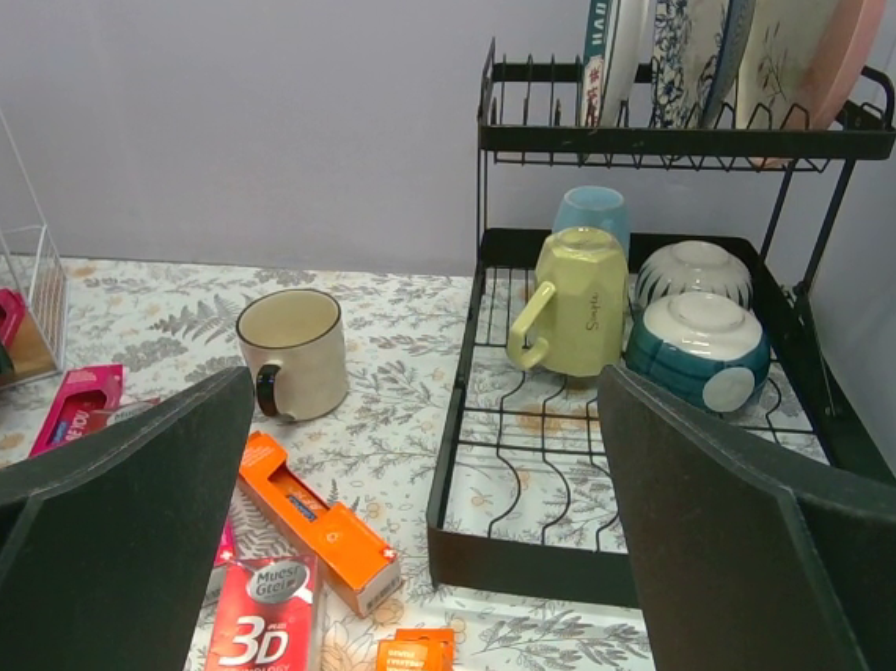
> If the wrist camera were remounted upside down, on which side of the gripper would the cream mug at (290, 330) show up in its photos, right or left?
Right.
> Pushing the tooth-marked red carton at (264, 632) from its right side in the image, would it travel toward the middle or the edge of the photo?
The edge.
> Where should a robot be, left or right of the tooth-marked red carton at (264, 632), to push it away from the side edge of the picture it's nearest?
Left.
